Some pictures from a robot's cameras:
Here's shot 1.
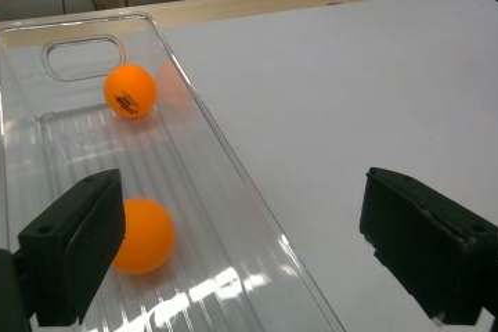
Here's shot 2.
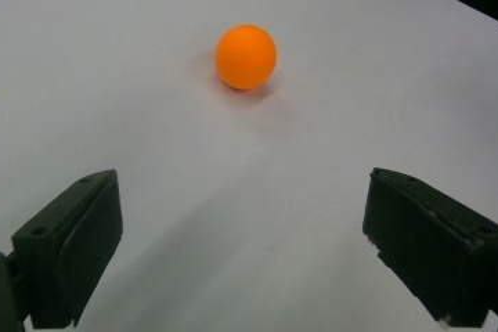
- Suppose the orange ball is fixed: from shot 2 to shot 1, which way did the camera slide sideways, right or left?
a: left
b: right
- b
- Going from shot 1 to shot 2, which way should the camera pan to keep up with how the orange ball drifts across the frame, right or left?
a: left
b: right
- b
